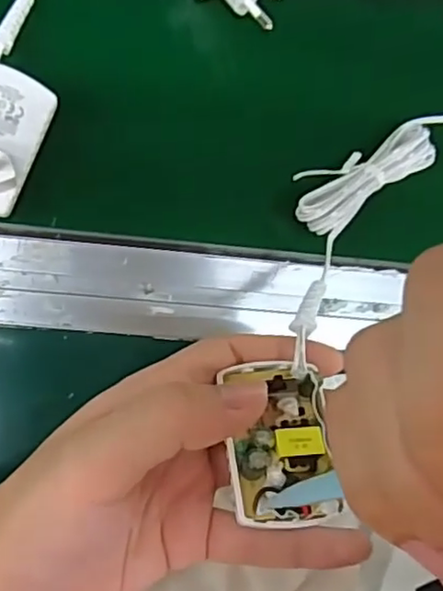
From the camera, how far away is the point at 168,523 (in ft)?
0.726

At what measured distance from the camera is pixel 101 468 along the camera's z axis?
17.1 cm

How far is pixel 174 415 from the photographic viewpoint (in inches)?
7.02

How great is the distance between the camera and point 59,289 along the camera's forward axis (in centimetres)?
27.7

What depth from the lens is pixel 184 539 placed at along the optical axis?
222mm

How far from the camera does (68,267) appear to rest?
278 mm

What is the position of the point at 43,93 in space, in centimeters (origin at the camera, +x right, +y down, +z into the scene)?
(-7.7, -8.6, 26.4)

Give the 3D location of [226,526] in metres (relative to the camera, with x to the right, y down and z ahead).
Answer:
(0.001, 0.084, 0.221)

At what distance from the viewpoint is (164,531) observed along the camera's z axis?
8.67 inches

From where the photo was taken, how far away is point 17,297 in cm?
26.7

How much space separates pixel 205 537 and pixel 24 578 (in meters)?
0.070

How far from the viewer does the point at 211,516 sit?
227 millimetres

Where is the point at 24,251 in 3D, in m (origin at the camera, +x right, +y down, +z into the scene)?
(-0.089, -0.019, 0.269)
